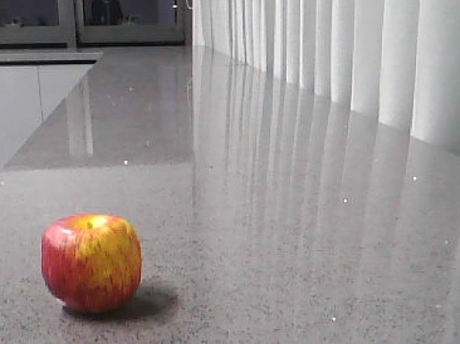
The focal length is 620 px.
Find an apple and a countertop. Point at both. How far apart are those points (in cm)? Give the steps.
Apple: at (92, 263), depth: about 41.8 cm
Countertop: at (328, 333), depth: about 40.6 cm
Difference in the image plane: about 16.2 cm
Depth difference = 41.8 - 40.6 = 1.2 cm
Total distance = sqrt(difference in the image plane^2 + depth difference^2) = sqrt(16.2^2 + 1.2^2) = 16.2 cm
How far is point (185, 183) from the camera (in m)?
0.787
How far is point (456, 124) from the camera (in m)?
0.932
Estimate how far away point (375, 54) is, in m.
1.210
